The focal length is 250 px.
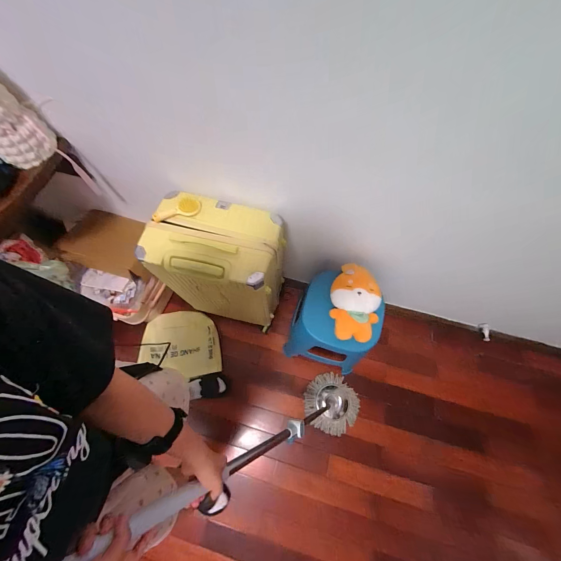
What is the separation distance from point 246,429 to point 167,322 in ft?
2.245

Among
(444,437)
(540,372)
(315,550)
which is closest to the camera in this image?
(315,550)

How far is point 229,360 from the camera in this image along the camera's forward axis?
1.333 metres

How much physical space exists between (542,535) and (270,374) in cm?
147.4

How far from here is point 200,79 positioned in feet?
1.160

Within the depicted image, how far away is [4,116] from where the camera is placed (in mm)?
655

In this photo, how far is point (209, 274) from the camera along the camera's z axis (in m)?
0.758

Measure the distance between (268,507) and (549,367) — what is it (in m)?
1.638

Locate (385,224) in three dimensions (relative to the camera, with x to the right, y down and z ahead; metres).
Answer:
(0.354, -0.190, 0.832)

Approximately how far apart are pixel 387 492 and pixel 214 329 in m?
1.093

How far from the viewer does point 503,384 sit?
139.9 cm

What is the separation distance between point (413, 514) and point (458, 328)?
872mm

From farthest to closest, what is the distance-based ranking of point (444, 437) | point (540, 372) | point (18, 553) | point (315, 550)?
point (540, 372) > point (444, 437) > point (315, 550) > point (18, 553)

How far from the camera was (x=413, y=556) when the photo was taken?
1.021 m

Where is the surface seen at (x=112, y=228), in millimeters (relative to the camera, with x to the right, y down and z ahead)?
(-806, -250, 1190)

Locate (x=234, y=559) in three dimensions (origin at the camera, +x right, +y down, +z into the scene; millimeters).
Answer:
(-191, 1168, 1037)

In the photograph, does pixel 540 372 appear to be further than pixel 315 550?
Yes

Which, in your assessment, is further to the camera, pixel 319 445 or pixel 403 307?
pixel 403 307

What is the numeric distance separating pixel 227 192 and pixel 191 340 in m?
0.853

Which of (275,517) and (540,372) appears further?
(540,372)

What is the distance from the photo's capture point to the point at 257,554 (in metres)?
1.037

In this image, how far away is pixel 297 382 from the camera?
4.175 feet

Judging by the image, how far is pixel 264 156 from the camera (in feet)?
1.914
